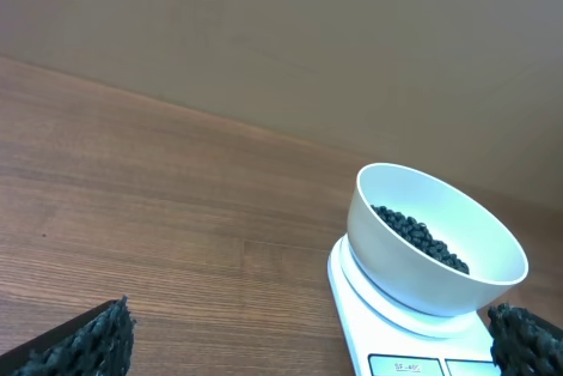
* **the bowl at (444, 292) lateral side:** Right
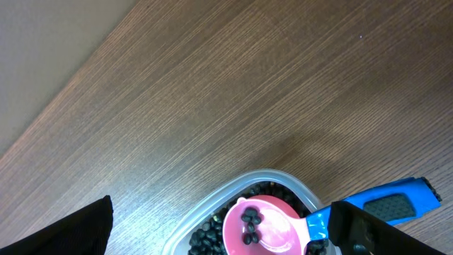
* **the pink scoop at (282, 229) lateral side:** Right
